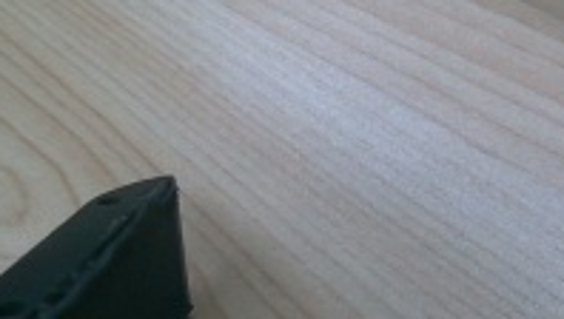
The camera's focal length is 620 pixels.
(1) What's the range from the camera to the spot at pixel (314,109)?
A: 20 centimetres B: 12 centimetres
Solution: B
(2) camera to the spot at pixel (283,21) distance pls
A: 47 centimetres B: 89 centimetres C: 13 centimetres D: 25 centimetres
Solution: C
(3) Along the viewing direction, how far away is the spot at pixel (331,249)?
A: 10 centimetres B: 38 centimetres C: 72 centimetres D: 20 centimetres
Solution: A
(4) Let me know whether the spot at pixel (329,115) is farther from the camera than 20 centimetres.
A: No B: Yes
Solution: A
